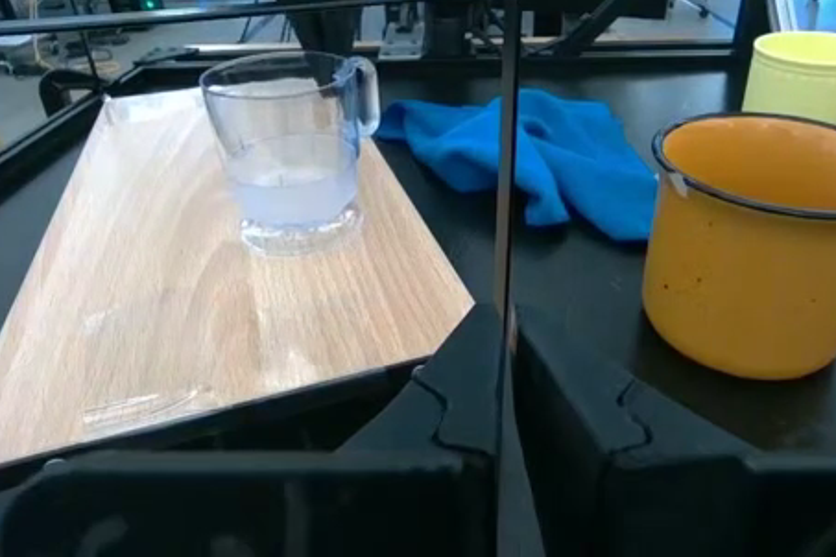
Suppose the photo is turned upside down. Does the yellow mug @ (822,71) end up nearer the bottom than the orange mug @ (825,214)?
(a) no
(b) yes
b
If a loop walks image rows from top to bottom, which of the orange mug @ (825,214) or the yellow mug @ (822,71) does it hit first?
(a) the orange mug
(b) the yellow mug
b
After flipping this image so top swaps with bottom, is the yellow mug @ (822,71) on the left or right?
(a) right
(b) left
a
